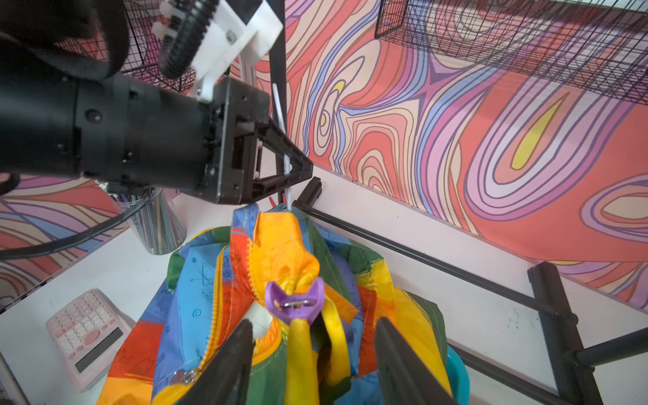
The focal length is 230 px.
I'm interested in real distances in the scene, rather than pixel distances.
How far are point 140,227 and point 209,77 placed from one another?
0.414 meters

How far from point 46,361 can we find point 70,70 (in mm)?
491

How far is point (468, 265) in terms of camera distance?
0.530m

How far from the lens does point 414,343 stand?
0.831ft

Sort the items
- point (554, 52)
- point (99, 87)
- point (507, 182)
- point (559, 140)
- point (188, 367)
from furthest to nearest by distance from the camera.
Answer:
point (507, 182), point (559, 140), point (554, 52), point (188, 367), point (99, 87)

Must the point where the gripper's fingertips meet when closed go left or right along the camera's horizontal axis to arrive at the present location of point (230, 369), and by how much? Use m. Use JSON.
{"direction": "left", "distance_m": 0.025}

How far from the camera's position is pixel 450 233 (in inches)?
23.43

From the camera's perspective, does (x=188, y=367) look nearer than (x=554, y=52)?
Yes

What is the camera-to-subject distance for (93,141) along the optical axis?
0.358 ft

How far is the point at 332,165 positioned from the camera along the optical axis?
0.757 m

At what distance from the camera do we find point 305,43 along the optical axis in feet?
1.968

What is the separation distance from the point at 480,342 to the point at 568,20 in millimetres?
523

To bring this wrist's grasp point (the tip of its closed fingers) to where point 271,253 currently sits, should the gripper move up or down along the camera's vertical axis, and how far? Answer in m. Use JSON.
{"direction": "up", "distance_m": 0.023}

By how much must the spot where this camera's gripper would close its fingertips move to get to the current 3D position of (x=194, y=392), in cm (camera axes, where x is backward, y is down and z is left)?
(3.6, -0.4, 3.2)

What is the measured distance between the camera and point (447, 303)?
0.462 m

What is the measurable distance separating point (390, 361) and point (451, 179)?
61.5 centimetres

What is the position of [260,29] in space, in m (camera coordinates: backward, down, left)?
(-0.161, -0.115, 0.038)

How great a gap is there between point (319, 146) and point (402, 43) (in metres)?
0.344

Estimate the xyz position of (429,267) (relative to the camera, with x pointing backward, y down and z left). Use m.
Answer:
(-0.514, 0.139, -0.265)

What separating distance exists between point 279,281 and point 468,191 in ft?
2.031

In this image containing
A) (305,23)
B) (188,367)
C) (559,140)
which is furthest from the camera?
(305,23)

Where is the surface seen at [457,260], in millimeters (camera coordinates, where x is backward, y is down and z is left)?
(-537, 129, -342)

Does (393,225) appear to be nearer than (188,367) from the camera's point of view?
No

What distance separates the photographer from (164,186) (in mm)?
140

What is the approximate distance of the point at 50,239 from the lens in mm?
462

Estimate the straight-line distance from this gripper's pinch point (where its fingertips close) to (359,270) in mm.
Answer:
246

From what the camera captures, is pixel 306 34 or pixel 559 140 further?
pixel 306 34
